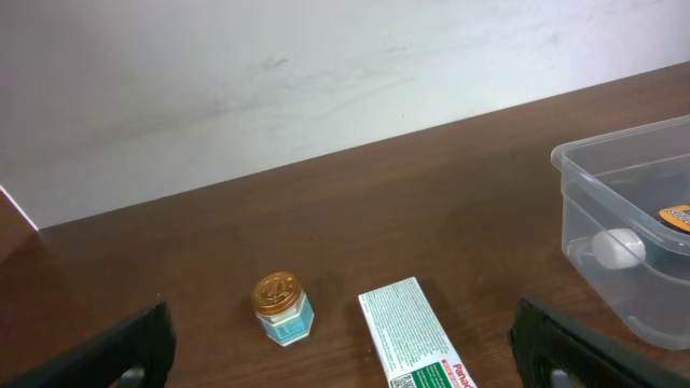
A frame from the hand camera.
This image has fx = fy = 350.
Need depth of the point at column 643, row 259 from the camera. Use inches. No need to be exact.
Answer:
Around 8 in.
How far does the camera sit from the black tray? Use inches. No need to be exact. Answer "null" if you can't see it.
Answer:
null
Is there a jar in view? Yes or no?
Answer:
Yes.
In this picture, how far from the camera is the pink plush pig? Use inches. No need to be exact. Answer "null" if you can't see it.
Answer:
null
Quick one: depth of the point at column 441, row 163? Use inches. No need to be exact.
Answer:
Around 20 in.
